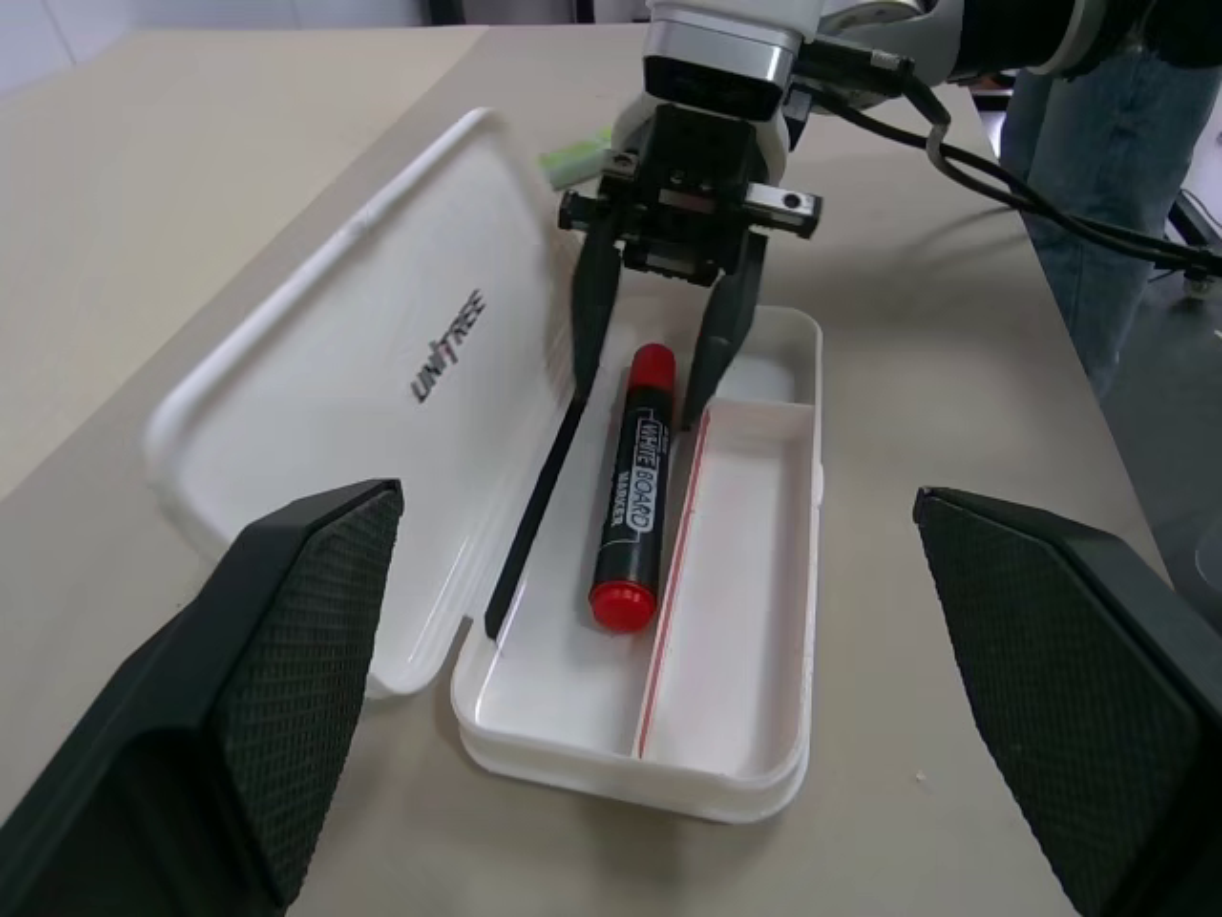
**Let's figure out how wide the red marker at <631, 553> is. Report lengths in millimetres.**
17 mm

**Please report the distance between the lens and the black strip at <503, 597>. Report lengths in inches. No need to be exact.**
9 in

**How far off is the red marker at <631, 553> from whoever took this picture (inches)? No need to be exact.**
9 in

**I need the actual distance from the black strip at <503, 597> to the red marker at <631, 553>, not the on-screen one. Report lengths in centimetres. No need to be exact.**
4 cm

